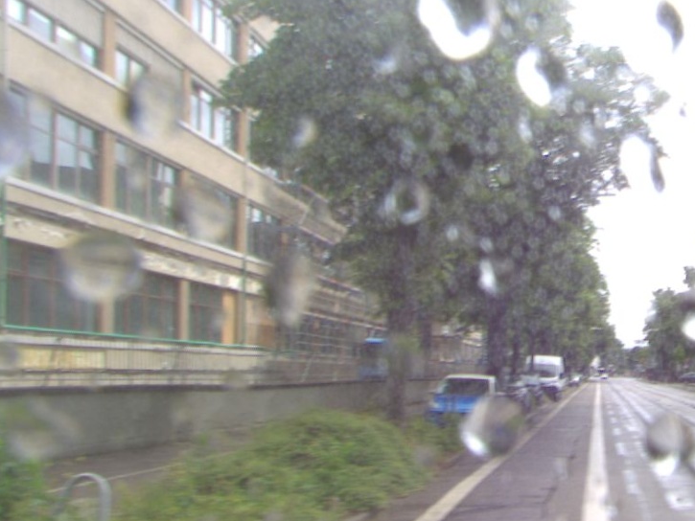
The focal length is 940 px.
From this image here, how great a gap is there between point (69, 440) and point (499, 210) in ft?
59.4

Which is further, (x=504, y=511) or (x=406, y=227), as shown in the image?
(x=406, y=227)

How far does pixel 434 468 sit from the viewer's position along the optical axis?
14.2 meters

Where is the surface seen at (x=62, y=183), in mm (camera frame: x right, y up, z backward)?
(-8363, 2111, -32066)

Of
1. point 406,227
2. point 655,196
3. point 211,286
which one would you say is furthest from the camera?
point 211,286

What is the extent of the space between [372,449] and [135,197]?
26.7 meters

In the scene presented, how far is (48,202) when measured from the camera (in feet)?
101

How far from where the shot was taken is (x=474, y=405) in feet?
73.3

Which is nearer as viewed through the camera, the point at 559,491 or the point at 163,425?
the point at 559,491

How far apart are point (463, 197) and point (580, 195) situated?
45.7 feet

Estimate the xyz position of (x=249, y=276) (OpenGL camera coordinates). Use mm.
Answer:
(-4314, -767, -46250)

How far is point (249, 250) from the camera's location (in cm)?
4583

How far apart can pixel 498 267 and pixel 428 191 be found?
10370 mm

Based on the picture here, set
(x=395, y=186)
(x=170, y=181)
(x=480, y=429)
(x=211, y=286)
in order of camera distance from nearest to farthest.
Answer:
(x=395, y=186) < (x=480, y=429) < (x=170, y=181) < (x=211, y=286)

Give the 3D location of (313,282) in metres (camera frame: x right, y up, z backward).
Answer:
(-1.68, -1.16, -53.59)

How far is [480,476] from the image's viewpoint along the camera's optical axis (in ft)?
43.8

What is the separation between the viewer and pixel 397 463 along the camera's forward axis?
12.2 metres

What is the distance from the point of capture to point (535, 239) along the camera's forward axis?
94.6ft

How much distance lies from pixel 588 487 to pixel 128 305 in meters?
26.3

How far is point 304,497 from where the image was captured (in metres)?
8.12

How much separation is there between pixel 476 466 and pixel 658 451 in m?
4.49

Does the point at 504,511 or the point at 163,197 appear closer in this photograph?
the point at 504,511

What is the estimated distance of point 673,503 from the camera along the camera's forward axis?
33.1 feet
